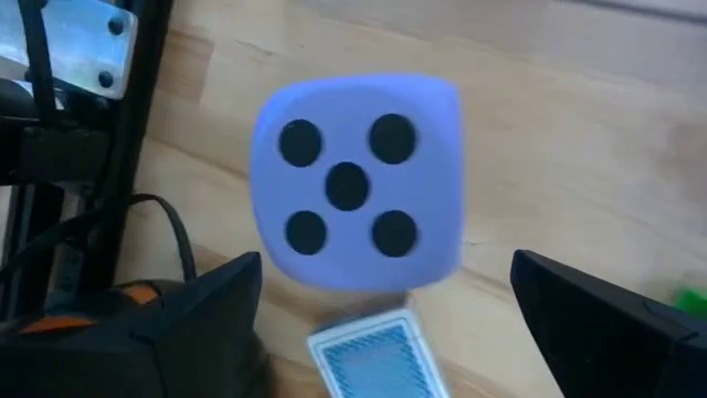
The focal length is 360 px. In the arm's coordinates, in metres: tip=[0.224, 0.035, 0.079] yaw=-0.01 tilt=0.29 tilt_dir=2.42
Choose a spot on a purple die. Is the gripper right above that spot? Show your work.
Purple die: at (356, 182)
Spot straight below the gripper: (396, 248)
Error right in the picture ≈ -0.014 m
Error up in the picture ≈ 0.023 m
Picture right, in the arm's axes = (cos(yaw), sin(yaw)) = (cos(-0.01), sin(-0.01)) = (1.000, -0.010)
Picture up, in the arm's axes = (-sin(yaw), cos(yaw)) = (0.010, 1.000)
Move = error right * picture right + error up * picture up = -0.014 * (1.000, -0.010) + 0.023 * (0.010, 1.000) = (-0.014, 0.023) m
Target = tip + move = (0.224, 0.035) + (-0.014, 0.023) = (0.210, 0.058) m
Length of the move = sqrt((-0.014)^2 + 0.023^2) = 0.027 m
Lined up (within 0.02 m)? 0.027 >= 0.02, so no
